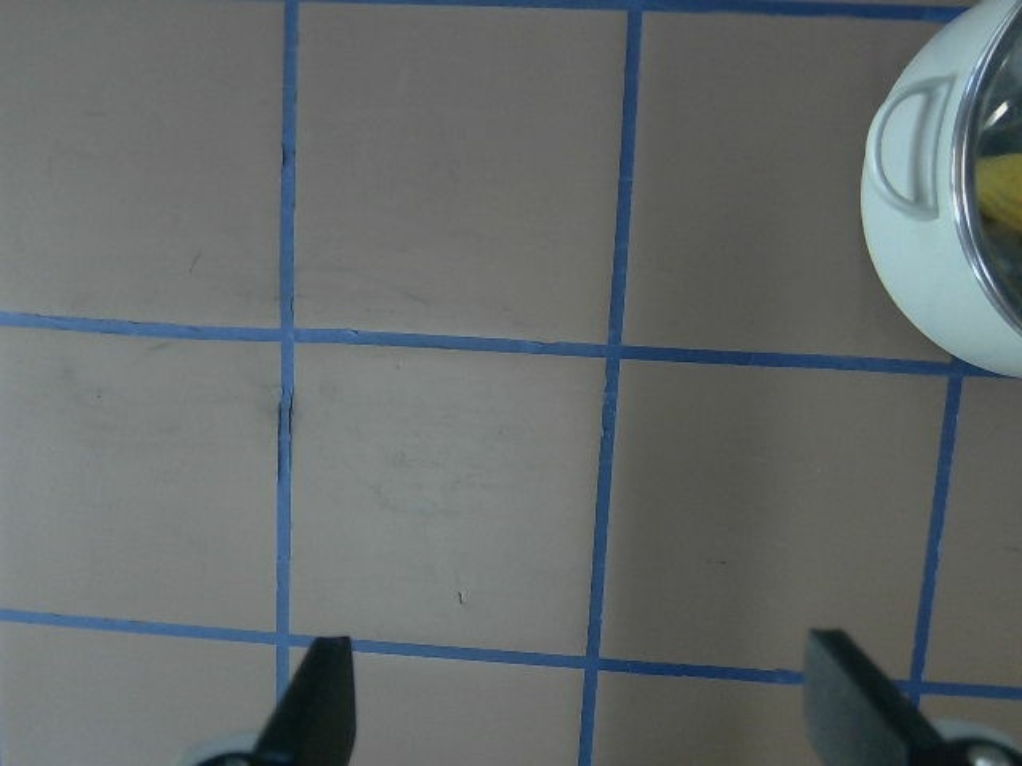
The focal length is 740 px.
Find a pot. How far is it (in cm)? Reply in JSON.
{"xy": [941, 222], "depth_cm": 39.8}
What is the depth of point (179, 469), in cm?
56.4
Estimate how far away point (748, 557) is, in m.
0.54
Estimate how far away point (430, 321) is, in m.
0.54
